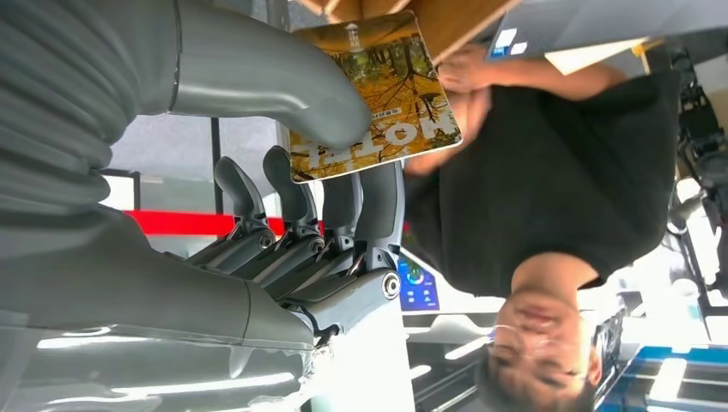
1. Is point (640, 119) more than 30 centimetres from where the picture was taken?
Yes.
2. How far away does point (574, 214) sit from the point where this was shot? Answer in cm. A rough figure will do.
61 centimetres.
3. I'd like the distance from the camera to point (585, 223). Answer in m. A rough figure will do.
0.60 metres.
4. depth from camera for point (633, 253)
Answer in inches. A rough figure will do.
23 inches.
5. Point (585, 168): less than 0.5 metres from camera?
No.
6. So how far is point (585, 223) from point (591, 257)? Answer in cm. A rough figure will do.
5 centimetres.
